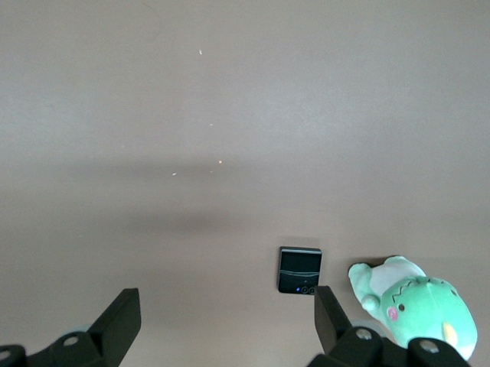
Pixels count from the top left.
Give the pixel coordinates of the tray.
no tray in view
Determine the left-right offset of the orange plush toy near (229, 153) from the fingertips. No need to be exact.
not in view
